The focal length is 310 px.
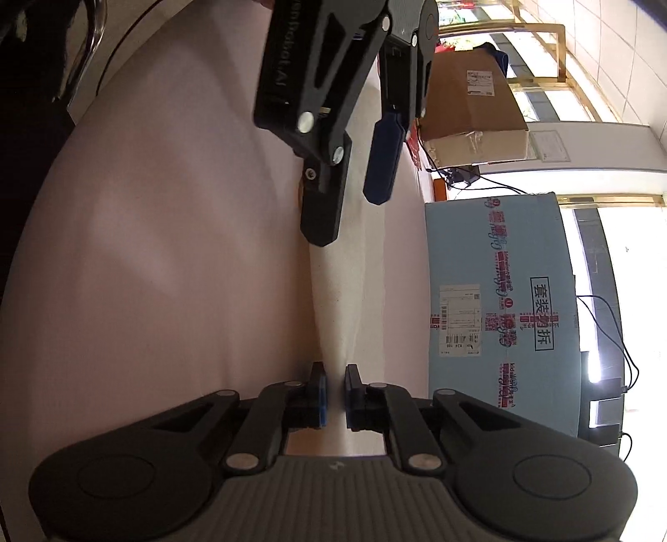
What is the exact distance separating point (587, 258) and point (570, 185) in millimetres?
1359

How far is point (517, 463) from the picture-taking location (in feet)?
0.156

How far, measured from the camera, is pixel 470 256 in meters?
0.531

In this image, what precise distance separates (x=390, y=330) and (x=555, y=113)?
3.545 metres

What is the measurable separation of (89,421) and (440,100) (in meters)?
0.921

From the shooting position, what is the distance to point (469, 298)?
0.514 meters

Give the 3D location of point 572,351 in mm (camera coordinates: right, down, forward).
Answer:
(401, 93, 409)

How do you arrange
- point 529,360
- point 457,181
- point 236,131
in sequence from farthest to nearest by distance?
point 457,181 > point 529,360 > point 236,131

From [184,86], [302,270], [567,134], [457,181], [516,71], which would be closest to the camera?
[184,86]

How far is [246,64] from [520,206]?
0.558 meters

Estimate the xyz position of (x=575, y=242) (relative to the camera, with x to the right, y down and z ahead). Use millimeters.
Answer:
(2627, -592, 2628)

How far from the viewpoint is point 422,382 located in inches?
17.94

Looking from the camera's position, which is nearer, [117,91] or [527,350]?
[117,91]

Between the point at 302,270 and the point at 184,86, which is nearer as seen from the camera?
the point at 184,86

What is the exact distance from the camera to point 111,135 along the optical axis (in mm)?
68

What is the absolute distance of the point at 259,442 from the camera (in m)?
0.062

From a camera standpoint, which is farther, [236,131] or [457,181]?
[457,181]

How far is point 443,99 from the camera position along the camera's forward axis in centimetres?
68.9

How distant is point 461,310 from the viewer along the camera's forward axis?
0.516m

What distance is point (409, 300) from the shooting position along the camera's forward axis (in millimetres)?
397

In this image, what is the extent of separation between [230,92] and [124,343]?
0.115 m

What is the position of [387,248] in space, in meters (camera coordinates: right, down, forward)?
(0.056, -0.051, 0.328)

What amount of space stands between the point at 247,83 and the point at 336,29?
0.074 meters
